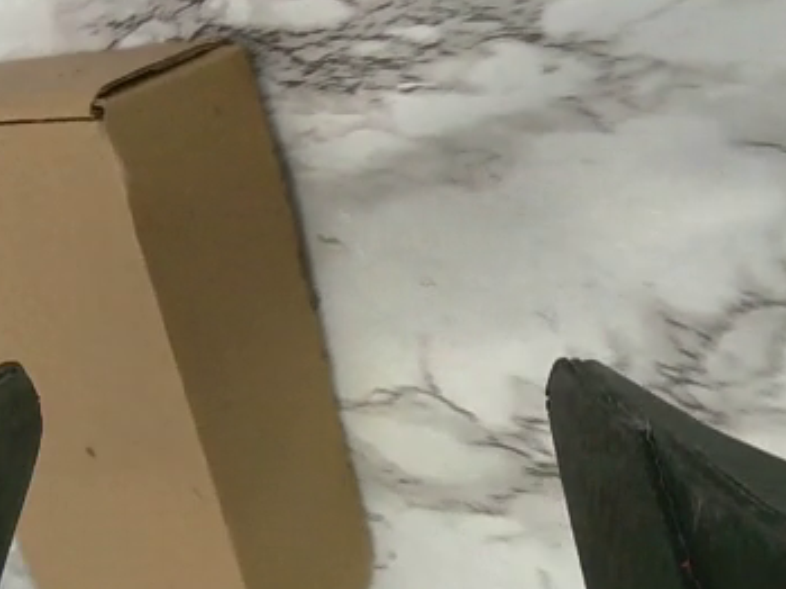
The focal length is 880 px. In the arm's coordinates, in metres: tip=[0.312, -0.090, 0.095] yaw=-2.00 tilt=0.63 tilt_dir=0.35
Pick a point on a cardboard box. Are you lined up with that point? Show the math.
Cardboard box: pixel (86, 207)
Where the gripper would land, going straight down: (453, 221)
Offset right in the image ≈ -0.067 m
Offset up in the image ≈ 0.010 m
Image right, in the arm's axes = (cos(yaw), sin(yaw)) = (cos(-2.00), sin(-2.00)) = (-0.416, -0.909)
Image up, in the arm's axes = (-sin(yaw), cos(yaw)) = (0.909, -0.416)
Move = offset right × image right + offset up × image up = -0.067 × (-0.416, -0.909) + 0.010 × (0.909, -0.416) = (0.037, 0.057) m
New position = tip + move = (0.312, -0.090) + (0.037, 0.057) = (0.349, -0.033) m
Distance to move = √(0.037² + 0.057²) = 0.068 m
Lined up (within 0.02 m)? 0.068 ≥ 0.02, so no
